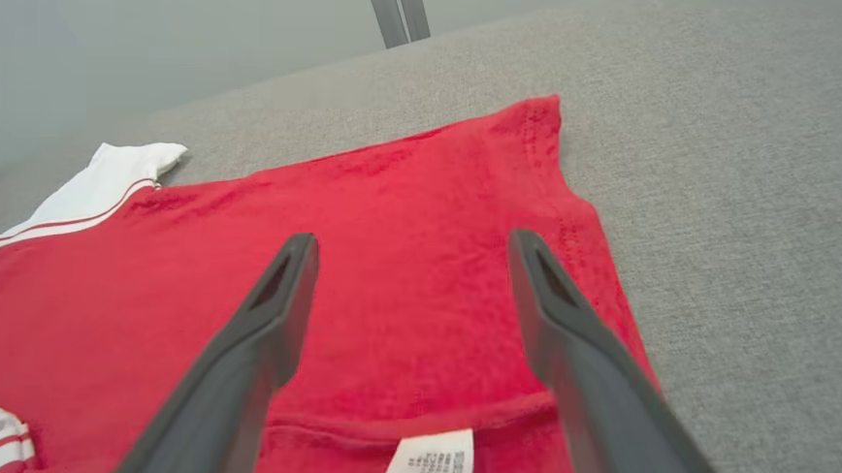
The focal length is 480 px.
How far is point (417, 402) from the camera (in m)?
0.190
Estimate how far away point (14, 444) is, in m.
0.220
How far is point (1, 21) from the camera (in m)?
0.740
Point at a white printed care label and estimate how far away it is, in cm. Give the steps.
Position in the image: (433, 459)
Endpoints: (393, 457), (472, 463)
Size in the image = sqrt((472 - 393)**2 + (463 - 457)**2) = 79 px
True size ~ 2.7 cm
Distance = focal length * true size / size in the image = 480 * 2.7 / 79 = 16.4 cm
